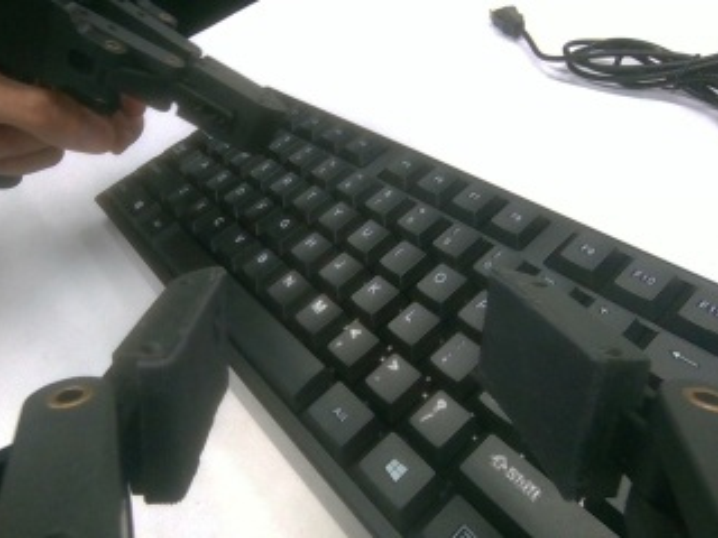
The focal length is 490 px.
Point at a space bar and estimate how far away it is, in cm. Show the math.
Location: (290, 368)
Endpoints: (251, 364), (286, 329)
Size in the image = √((286 - 251)² + (364 - 329)²) = 49 px
Actual size ≈ 1.7 cm
Depth = focal length × actual size / size in the image = 490 × 1.7 / 49 = 17.0 cm
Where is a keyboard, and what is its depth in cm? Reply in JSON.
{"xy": [360, 236], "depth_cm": 19.6}
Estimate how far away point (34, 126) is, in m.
0.188
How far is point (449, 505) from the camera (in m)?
0.125
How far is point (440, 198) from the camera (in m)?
0.201
